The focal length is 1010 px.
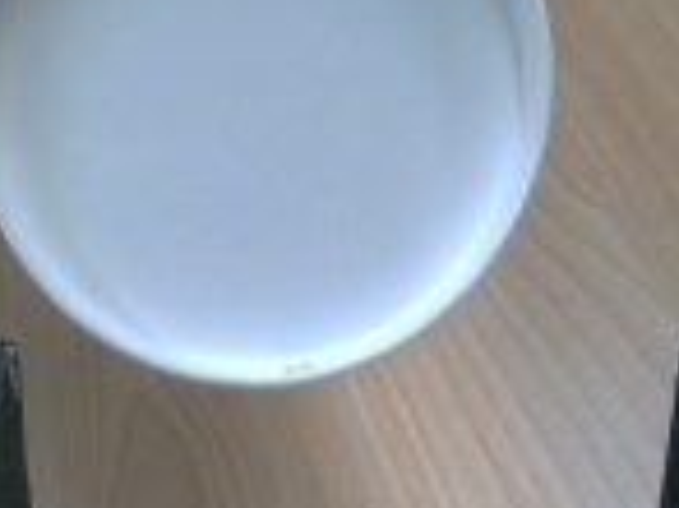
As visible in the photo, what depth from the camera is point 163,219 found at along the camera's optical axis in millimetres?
102

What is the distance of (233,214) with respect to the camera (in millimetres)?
102

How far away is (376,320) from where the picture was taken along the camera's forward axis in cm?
10.2

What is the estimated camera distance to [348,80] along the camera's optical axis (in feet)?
0.336

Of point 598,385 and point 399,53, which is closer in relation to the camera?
point 399,53

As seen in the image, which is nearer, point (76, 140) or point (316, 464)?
point (76, 140)

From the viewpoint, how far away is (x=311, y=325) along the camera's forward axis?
0.336ft

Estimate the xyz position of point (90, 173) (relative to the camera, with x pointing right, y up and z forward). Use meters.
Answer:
(-0.025, 0.008, 0.101)

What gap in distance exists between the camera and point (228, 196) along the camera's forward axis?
102 mm

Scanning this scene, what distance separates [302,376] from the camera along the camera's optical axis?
10.0 centimetres

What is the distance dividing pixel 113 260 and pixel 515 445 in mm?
145

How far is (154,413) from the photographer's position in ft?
0.821

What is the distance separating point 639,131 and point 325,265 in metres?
0.206

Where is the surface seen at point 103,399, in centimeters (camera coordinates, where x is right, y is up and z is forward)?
(-6.2, -3.8, 25.7)

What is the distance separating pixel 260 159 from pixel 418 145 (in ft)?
0.052

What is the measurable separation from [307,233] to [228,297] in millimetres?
10

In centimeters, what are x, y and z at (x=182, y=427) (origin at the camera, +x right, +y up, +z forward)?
(-3.9, -4.3, 24.5)

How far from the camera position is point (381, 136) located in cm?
10.3

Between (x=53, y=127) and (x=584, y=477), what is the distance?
154 millimetres

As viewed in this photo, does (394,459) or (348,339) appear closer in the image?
(348,339)

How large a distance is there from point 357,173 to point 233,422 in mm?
152
